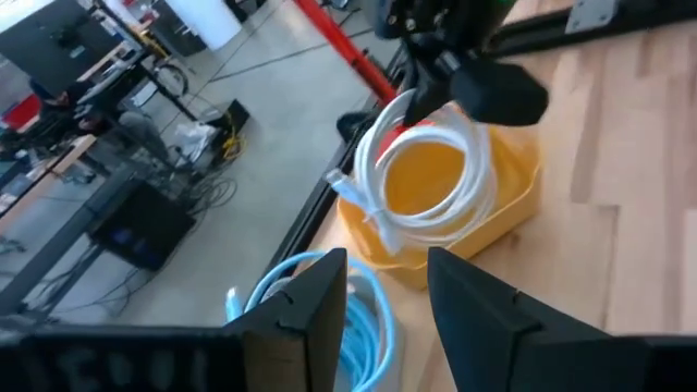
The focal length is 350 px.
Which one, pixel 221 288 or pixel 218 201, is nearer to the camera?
pixel 221 288

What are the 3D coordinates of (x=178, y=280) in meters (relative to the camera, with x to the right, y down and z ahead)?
(-1.135, 0.532, 2.290)

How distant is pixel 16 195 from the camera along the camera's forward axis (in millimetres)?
2153

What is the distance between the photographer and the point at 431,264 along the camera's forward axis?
0.099 m

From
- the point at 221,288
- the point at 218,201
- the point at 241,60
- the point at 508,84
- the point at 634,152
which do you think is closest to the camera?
the point at 508,84

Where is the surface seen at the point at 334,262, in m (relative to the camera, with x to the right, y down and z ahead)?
(-0.004, 0.017, 0.093)

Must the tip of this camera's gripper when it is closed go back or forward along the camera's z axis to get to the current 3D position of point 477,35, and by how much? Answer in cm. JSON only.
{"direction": "forward", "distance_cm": 14.4}

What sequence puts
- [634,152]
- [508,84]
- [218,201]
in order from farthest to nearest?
[218,201]
[634,152]
[508,84]

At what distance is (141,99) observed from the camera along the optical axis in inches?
129.57

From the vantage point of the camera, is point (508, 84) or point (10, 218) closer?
point (508, 84)

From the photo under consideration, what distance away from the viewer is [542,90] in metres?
0.228

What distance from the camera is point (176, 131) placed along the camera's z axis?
355.9cm

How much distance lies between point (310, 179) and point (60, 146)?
1.877 m

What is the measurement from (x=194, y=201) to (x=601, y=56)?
2963 mm

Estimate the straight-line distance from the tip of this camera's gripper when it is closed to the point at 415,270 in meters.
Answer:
0.243

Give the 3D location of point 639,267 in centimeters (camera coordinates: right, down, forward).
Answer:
(25.0, 5.9, 30.3)

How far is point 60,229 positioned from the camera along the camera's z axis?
2.255 metres

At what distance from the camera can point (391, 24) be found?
0.830 feet

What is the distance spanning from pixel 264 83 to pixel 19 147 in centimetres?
222.8

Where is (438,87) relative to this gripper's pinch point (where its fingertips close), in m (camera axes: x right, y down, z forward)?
(0.060, -0.109, 0.175)

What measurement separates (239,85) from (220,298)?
3.165m

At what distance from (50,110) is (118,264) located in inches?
49.55

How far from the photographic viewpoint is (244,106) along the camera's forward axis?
3.810 meters

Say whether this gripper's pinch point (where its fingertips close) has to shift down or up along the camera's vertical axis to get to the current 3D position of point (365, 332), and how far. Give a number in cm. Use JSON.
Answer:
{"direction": "down", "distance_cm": 10.9}

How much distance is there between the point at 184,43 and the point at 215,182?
314.4 centimetres

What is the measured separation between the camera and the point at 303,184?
2.284 metres

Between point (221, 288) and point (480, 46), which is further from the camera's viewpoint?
point (221, 288)
